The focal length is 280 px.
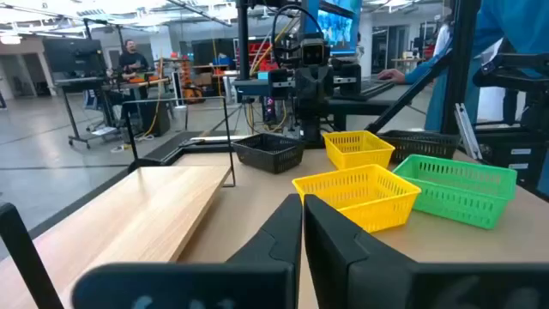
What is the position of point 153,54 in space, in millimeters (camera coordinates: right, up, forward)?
(-1780, 1480, 3968)

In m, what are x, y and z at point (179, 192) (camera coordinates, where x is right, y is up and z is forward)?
(-0.180, -0.065, 0.514)

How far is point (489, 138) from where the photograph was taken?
0.946 metres

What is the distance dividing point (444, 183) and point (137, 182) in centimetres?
63.2

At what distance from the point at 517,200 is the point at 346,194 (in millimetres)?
324

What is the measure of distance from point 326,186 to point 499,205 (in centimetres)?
26.8

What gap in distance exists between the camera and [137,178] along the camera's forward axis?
0.587 metres

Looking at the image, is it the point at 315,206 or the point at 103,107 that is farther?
the point at 103,107

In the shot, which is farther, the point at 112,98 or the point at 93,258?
the point at 112,98

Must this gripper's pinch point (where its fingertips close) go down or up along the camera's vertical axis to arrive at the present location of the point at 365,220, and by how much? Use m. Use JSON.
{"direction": "down", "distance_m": 0.076}

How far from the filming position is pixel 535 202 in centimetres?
50.7

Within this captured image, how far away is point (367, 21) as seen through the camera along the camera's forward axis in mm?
3550

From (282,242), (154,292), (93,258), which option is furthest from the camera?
(93,258)

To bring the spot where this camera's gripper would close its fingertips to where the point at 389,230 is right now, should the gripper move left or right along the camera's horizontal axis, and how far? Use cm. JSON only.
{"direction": "right", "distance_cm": 17.4}

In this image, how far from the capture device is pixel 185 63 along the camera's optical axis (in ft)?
12.759

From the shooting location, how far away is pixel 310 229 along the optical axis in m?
0.087

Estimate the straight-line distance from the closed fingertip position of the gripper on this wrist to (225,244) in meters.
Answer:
0.377

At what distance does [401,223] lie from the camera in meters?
0.452

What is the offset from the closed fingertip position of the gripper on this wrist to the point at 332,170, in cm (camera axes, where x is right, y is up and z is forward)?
(13.1, -1.4, 59.7)

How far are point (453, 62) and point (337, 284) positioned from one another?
0.866m

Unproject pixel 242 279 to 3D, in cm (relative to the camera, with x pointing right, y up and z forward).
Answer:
(-0.4, -1.5, 3.5)

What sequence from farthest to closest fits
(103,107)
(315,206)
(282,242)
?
(103,107), (315,206), (282,242)

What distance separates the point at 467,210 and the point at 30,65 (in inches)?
217.00

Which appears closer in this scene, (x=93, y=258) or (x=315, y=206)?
(x=315, y=206)

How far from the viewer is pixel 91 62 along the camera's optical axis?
9.970 ft

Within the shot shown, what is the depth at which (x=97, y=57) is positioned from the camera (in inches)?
120.76

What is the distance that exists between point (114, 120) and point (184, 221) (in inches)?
146.55
